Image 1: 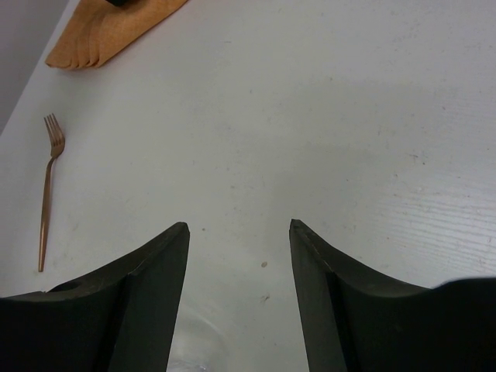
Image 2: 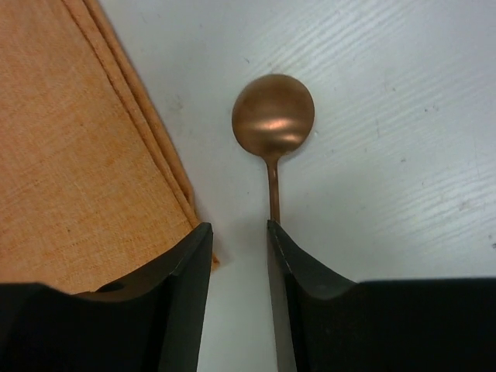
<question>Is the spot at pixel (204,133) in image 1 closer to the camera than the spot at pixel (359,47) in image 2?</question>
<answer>No.</answer>
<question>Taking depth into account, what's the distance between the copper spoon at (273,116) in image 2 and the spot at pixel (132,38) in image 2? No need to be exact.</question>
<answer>11 centimetres.</answer>
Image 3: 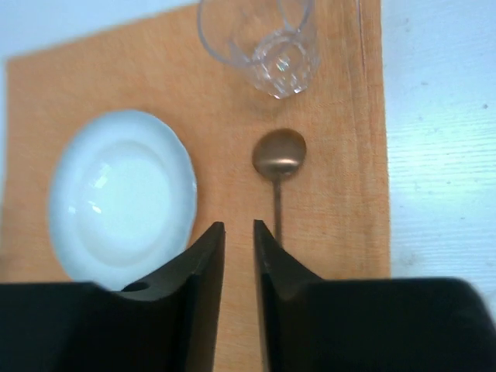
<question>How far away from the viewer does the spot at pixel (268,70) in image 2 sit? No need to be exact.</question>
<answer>18 centimetres.</answer>
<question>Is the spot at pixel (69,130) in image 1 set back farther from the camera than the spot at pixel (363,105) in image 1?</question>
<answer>Yes.</answer>
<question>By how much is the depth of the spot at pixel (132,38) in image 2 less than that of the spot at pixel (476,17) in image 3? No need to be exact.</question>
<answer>5 centimetres.</answer>
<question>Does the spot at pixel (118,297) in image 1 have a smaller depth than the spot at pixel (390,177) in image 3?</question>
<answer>Yes.</answer>
